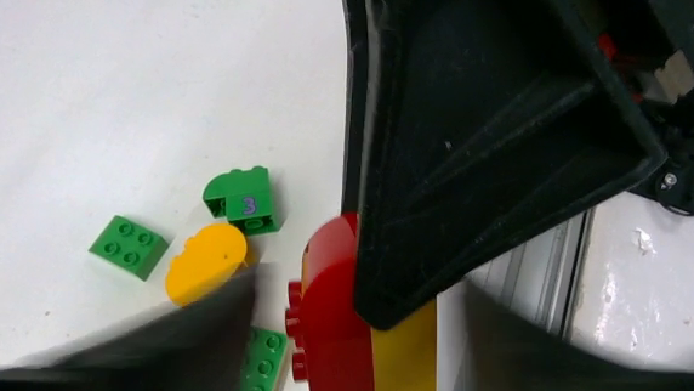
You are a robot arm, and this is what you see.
Does the green square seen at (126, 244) measure narrower than 2 cm? Format: JSON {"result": false}
From the oval yellow brick seen at (215, 253) to the green square seen at (126, 244): what is the 3D move in camera-relative left/right, up/down and forward/back? Measure in cm. Round it. Positive means right and down and forward. Format: JSON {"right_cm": -7, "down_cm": -1, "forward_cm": 1}
